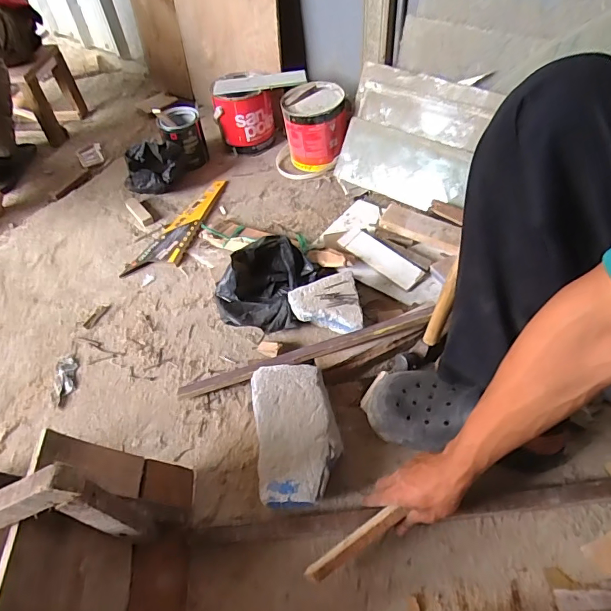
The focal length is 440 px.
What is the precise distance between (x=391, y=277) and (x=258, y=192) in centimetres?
43.1

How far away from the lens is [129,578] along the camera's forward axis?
0.51 meters

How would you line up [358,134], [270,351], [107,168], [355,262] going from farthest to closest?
1. [107,168]
2. [358,134]
3. [355,262]
4. [270,351]

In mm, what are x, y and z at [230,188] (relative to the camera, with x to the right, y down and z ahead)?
(-189, -294, 1105)

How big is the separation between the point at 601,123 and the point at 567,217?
73 millimetres

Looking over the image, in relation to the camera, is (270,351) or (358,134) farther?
(358,134)

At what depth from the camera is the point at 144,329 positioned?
851 millimetres

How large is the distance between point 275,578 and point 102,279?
2.259 ft

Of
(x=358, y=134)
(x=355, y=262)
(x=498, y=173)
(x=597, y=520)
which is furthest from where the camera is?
(x=358, y=134)

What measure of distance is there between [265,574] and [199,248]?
647mm

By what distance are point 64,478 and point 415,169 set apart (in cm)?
91.6

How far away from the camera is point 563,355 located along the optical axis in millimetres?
361

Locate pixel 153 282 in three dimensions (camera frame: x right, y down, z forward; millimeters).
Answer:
(-317, -48, 920)

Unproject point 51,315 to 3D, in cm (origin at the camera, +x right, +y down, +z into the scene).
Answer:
(-51.0, 1.9, 88.2)

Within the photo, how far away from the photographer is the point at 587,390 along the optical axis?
36.5 centimetres

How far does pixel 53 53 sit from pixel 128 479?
4.188 ft

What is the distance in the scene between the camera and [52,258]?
0.99 metres

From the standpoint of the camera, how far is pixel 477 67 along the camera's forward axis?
914mm

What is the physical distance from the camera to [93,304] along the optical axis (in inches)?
35.35

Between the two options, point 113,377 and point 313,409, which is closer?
point 313,409

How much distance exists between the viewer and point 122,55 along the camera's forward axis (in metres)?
1.66

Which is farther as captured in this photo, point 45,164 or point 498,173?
point 45,164

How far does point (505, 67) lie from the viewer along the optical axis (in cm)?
88.7
